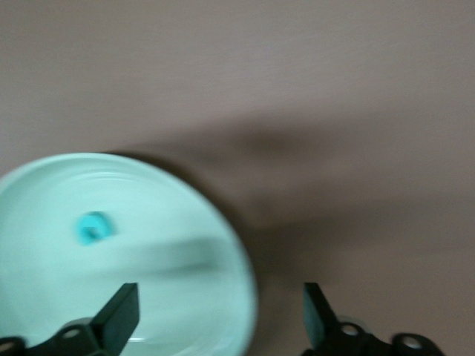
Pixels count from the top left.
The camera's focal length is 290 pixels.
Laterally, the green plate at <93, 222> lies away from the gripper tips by 92 millimeters left.
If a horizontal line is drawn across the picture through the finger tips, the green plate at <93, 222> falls above it.
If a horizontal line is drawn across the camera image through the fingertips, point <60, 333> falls below it.
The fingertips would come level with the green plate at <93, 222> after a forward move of 38 millimeters.
